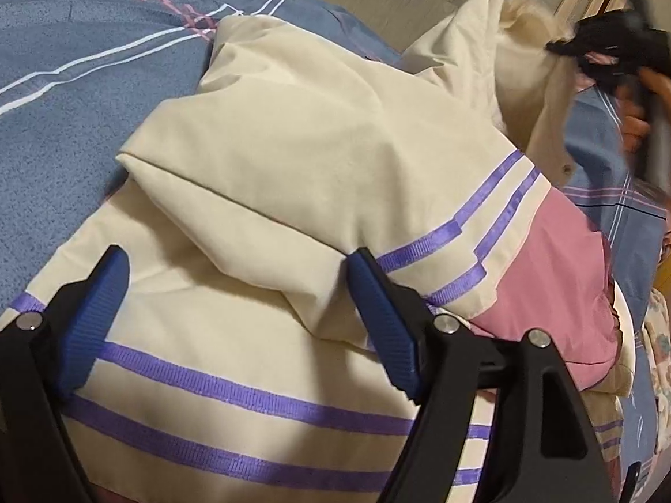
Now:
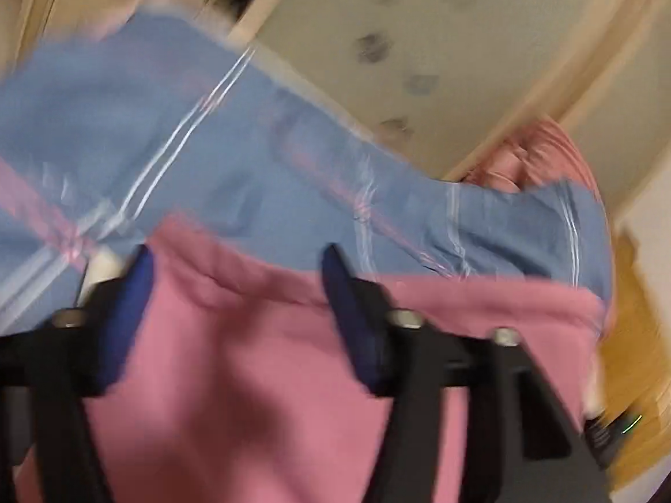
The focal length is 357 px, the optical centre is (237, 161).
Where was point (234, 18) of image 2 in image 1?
out of view
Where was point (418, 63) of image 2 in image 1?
out of view
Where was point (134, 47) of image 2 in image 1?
out of view
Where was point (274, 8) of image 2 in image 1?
out of view
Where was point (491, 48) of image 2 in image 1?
out of view
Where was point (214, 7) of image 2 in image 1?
out of view
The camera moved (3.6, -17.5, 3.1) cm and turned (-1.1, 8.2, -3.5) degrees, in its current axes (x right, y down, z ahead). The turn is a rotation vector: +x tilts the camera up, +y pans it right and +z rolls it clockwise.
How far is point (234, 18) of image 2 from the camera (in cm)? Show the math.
Same point in image 1: out of view, so can't triangulate
Depth by eye ≈ 87.6 cm
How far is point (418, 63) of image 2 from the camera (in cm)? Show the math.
Same point in image 1: out of view, so can't triangulate
Depth by eye ≈ 83.3 cm
